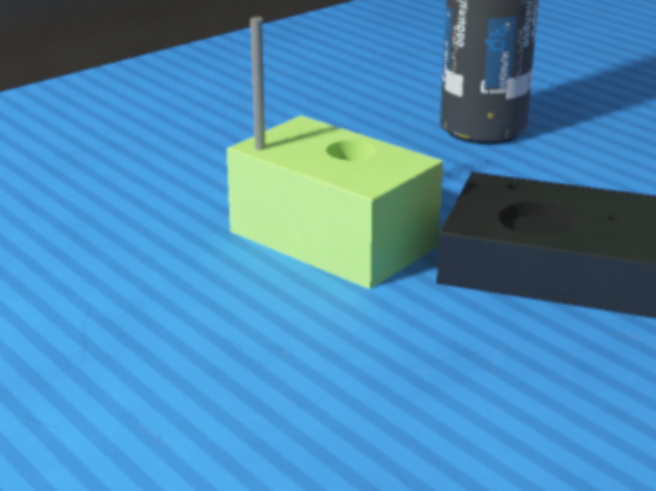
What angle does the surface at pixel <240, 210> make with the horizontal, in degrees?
~90°
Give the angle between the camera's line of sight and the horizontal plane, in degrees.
~28°
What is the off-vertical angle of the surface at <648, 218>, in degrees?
~90°
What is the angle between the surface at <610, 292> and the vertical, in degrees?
~0°
